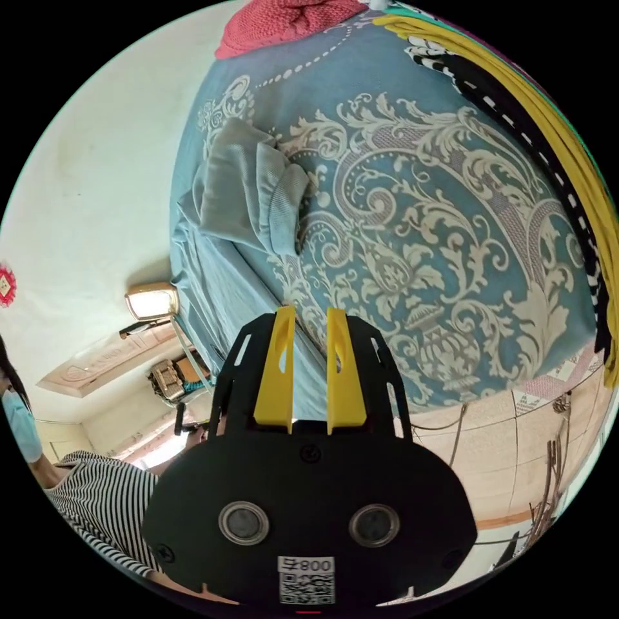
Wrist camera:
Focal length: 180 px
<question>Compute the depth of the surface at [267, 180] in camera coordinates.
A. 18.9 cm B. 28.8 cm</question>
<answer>A. 18.9 cm</answer>
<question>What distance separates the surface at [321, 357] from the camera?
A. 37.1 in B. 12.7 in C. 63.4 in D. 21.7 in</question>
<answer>B. 12.7 in</answer>
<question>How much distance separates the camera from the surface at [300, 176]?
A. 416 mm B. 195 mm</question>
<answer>B. 195 mm</answer>
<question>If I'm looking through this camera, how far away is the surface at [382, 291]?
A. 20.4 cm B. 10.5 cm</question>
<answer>A. 20.4 cm</answer>
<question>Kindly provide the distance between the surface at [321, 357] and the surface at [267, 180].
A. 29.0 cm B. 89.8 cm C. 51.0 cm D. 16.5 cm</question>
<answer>A. 29.0 cm</answer>
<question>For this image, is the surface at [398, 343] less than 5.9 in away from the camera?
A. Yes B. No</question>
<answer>B. No</answer>
